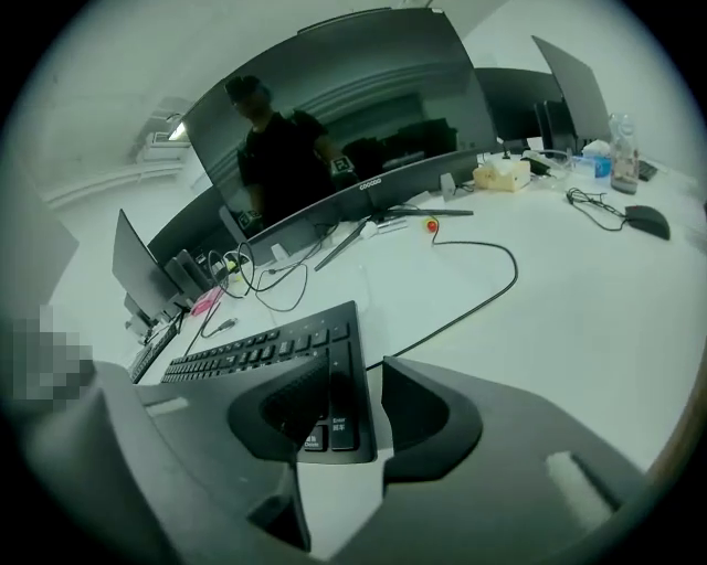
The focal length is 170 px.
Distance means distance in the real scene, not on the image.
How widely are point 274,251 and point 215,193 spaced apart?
618mm

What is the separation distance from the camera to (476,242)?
0.697 ft

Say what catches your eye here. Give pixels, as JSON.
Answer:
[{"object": "corner keys", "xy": [330, 415]}]

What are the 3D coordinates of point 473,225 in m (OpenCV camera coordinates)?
(0.208, -0.089, 0.246)

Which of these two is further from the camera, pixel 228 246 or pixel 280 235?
pixel 228 246

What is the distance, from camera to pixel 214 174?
262 millimetres

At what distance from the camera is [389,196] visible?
397mm

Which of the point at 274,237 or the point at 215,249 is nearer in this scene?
the point at 274,237

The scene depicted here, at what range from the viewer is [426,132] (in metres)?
0.243

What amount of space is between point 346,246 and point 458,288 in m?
0.262

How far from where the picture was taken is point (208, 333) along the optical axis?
0.348m

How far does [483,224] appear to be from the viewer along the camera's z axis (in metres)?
0.236

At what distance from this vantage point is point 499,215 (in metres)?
0.235

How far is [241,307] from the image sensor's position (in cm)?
37.7

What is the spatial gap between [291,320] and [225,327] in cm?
21.2

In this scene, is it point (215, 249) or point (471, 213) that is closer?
point (471, 213)

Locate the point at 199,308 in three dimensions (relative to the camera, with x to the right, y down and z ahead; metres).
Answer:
(-0.584, 0.120, 0.492)

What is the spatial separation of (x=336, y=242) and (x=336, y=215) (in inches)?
2.86
